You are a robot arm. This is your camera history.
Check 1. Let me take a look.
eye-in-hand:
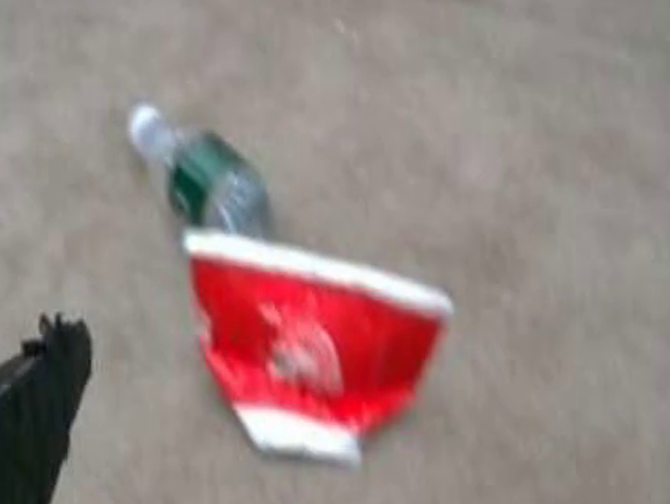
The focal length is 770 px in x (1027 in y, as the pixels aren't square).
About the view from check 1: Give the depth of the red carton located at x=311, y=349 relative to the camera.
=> ~18.1 inches.
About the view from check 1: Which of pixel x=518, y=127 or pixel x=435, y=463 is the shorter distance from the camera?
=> Pixel x=435, y=463.
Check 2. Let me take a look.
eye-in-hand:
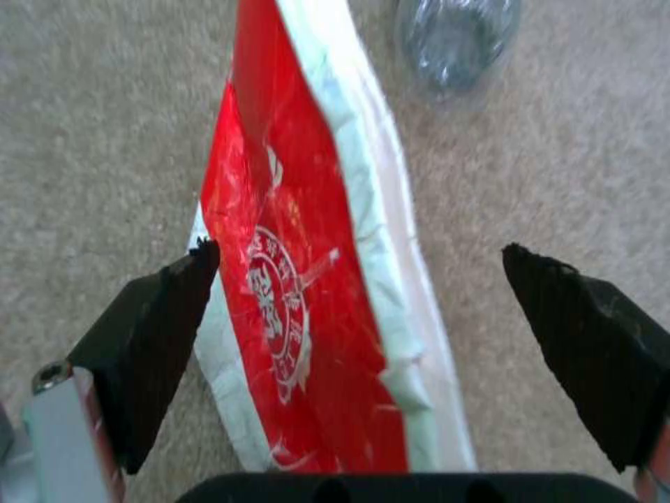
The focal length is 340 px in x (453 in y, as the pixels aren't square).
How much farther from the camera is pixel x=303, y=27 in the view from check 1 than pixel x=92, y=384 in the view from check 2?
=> 31.9 inches.
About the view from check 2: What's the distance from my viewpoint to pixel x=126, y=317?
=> ~3.1 inches.
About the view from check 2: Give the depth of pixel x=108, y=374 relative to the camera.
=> ~2.6 inches.
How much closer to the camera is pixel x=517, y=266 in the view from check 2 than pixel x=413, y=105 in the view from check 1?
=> 25.7 inches.
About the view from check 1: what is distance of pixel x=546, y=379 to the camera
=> ~20.7 inches.
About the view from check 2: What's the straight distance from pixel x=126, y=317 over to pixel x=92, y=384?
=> ~0.6 inches.
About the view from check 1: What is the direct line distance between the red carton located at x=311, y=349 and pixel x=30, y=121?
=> ~15.2 inches.
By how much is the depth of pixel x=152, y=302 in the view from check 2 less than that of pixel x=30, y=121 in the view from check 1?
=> 24.7 inches.
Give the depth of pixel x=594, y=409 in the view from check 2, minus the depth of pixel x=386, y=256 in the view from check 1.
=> -20.4 inches.
